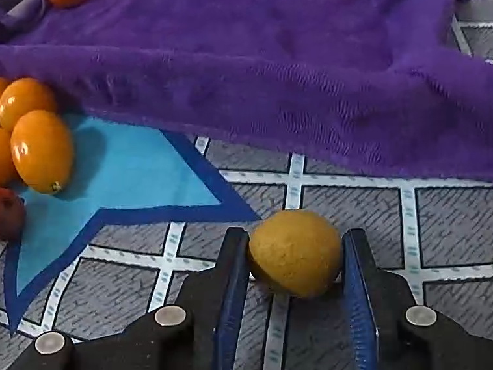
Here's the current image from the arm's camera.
1. To bring the yellow pear-like fruit near (296,248) to the blue star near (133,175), should the robot move it toward the left or the right side of the image?
left
2. in the photo, does the yellow pear-like fruit near (296,248) have to go down or up to get to the blue star?
up
3. right or left: where does the yellow pear-like fruit near (296,248) have to go to get to the purple cloth near (216,25)?
left
4. To be placed on the blue star, does the purple cloth near (216,25) have to go down or up in the frame?
down
5. Is the yellow pear-like fruit near (296,248) under 0.05 m wide? (yes/no)
yes
